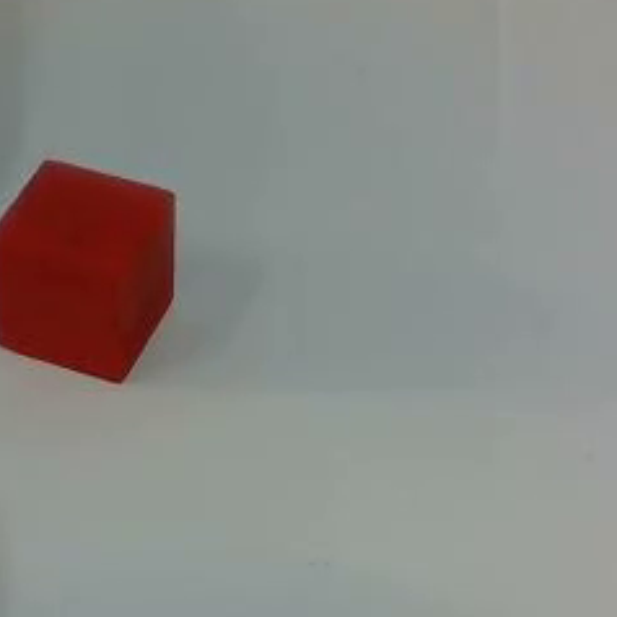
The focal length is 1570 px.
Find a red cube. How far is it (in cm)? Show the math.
Location: (81, 252)
Endpoints: (52, 360), (107, 176)
Apparent size = sqrt((107 - 52)^2 + (360 - 176)^2) = 192 px
Physical size ≈ 6.4 cm
Depth = focal length * physical size / apparent size = 1570 * 6.4 / 192 = 52.3 cm
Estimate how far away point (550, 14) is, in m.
0.67
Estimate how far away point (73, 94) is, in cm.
65.0
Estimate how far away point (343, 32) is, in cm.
67.0
